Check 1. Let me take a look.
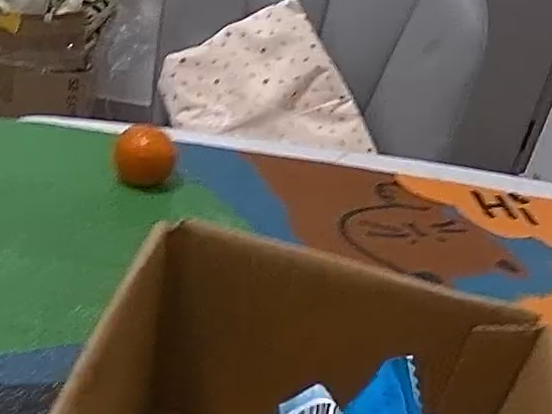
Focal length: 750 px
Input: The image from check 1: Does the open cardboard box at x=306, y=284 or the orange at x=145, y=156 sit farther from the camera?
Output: orange
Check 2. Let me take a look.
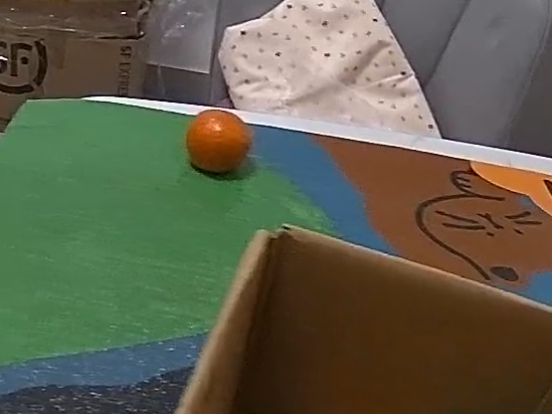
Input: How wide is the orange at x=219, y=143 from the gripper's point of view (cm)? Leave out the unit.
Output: 4.3
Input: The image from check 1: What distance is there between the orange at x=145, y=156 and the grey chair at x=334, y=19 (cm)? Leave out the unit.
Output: 69.5
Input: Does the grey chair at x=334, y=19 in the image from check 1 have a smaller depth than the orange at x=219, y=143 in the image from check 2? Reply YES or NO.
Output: NO
